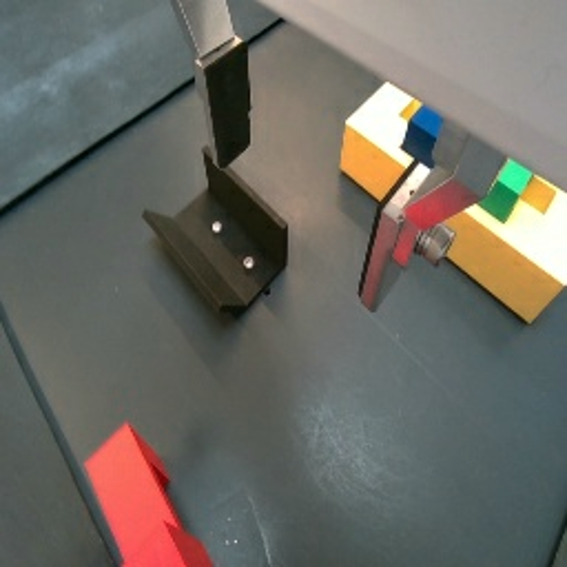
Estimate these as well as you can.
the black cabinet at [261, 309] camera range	not visible
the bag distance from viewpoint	no bag visible
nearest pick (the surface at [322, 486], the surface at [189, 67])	the surface at [322, 486]
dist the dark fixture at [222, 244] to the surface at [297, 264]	81 millimeters
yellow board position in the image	[375, 145]
